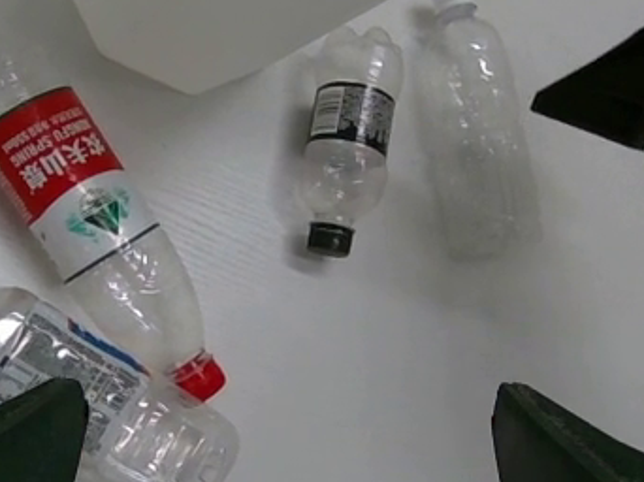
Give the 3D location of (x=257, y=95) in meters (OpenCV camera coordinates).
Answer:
(-0.046, -0.101, 0.530)

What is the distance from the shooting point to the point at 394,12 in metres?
0.604

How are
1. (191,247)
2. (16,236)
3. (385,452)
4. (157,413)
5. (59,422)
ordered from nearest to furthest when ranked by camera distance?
1. (59,422)
2. (157,413)
3. (16,236)
4. (191,247)
5. (385,452)

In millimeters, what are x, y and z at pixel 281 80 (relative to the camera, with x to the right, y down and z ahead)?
(-29, -114, 542)

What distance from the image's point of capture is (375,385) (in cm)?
53.7

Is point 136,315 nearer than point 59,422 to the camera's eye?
No

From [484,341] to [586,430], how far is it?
19.39 inches

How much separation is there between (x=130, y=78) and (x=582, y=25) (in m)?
0.441

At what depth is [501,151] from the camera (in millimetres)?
634

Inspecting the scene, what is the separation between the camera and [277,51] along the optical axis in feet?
1.544

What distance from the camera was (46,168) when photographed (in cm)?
39.3

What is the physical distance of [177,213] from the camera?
487 millimetres

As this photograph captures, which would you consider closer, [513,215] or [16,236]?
[16,236]

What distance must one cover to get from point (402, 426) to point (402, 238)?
143 millimetres

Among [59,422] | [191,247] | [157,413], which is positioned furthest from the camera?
[191,247]

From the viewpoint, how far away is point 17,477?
114mm

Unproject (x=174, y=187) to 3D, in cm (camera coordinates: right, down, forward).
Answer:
(-9.7, -3.4, 48.9)

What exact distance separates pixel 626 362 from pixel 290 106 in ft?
1.270

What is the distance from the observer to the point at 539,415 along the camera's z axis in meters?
0.120

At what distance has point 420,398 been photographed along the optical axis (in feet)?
1.822

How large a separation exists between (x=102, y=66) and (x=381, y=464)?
0.332m

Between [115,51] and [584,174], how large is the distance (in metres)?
0.429

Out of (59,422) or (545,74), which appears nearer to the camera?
(59,422)
